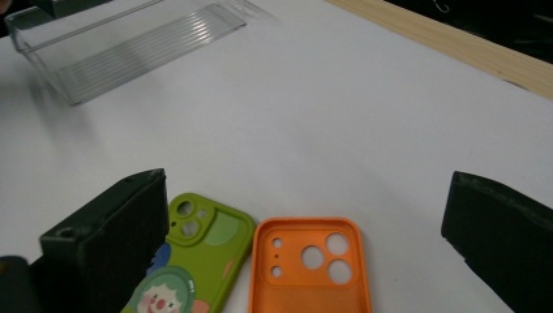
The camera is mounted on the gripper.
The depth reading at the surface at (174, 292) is 19 centimetres.
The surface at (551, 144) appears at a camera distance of 24 centimetres.
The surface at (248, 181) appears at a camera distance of 25 centimetres.
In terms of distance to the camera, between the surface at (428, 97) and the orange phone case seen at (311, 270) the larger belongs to the surface at (428, 97).
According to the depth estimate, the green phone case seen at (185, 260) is 20 centimetres from the camera.
